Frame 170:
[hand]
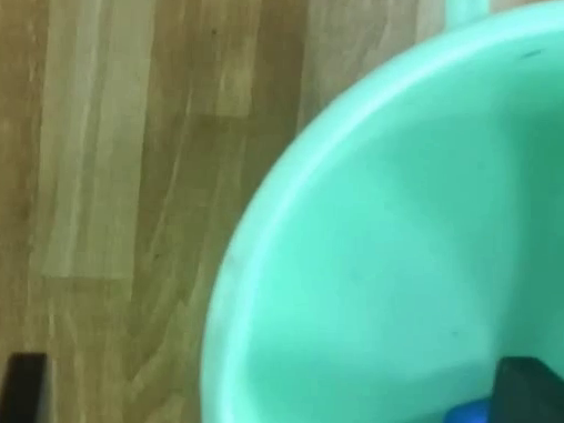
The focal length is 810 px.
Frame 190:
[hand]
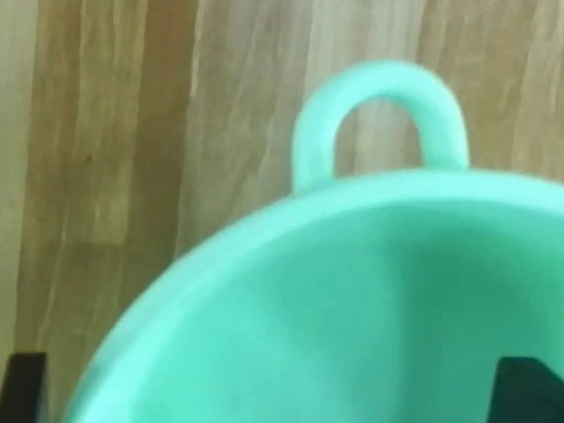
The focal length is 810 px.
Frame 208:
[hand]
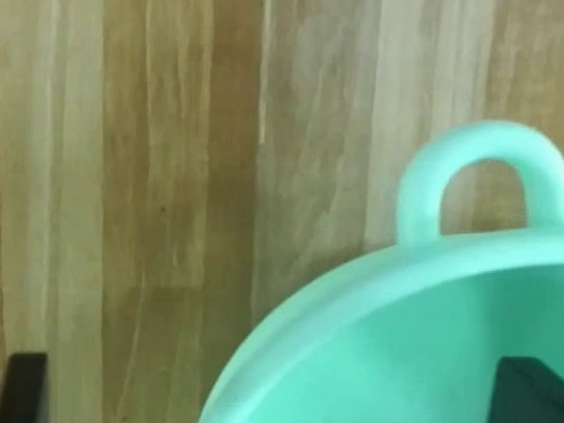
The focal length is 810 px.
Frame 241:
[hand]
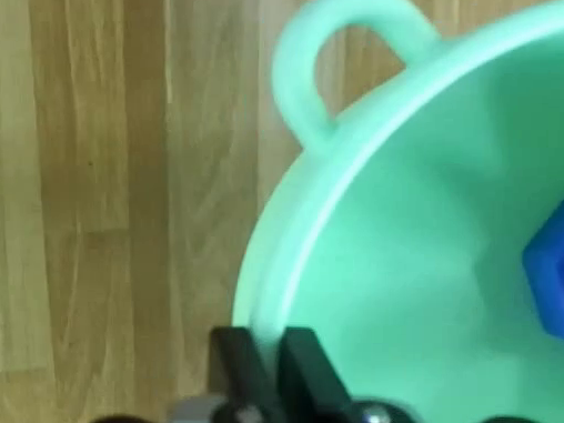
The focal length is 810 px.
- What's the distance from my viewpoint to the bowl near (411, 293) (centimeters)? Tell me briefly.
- I'd say 21.4 centimeters.
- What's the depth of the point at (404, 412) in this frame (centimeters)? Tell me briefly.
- Approximately 13.5 centimeters.
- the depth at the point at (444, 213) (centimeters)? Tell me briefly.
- That's 21.3 centimeters.
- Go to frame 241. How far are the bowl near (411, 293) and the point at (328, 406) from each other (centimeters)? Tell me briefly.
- That's roughly 8.1 centimeters.
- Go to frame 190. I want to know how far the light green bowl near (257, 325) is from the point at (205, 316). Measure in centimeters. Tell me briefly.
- 1.4 centimeters or so.
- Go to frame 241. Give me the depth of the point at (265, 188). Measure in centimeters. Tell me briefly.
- Looks like 26.7 centimeters.
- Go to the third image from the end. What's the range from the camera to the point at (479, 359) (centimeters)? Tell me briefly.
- It's about 22.8 centimeters away.
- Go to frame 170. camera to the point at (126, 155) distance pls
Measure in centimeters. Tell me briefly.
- Its depth is about 21.6 centimeters.
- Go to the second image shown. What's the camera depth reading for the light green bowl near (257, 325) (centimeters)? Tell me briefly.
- 21.7 centimeters, roughly.
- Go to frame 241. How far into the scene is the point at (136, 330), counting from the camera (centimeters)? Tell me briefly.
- Around 26.5 centimeters.
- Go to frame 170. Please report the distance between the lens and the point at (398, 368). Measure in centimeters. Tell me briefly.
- The depth is 23.5 centimeters.
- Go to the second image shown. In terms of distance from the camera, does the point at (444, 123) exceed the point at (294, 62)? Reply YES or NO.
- NO
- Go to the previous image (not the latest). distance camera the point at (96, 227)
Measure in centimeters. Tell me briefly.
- The depth is 21.3 centimeters.
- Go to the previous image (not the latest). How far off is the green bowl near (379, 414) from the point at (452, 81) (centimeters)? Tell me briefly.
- 9.2 centimeters or so.
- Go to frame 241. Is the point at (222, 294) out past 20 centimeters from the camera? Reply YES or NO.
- YES
